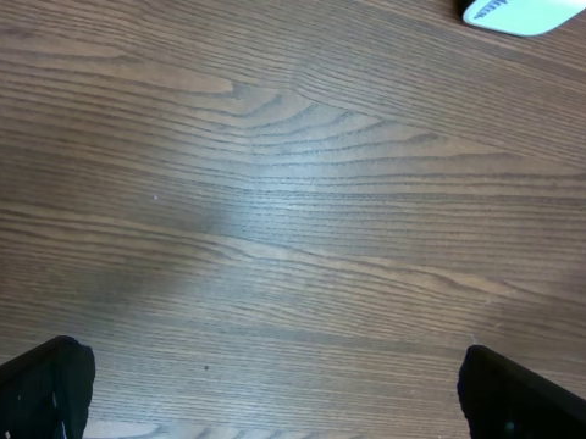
How far back from the lens is the spot at pixel 192,243?
Roughly 31.2 cm

the depth at the spot at pixel 364,415?
Roughly 36.6 cm

Depth reading at the spot at pixel 398,35?
Roughly 34.4 cm

what depth is the spot at pixel 331,298 at
Roughly 34.7 cm

Less than 20 cm between the lens and the spot at pixel 442,103?
No

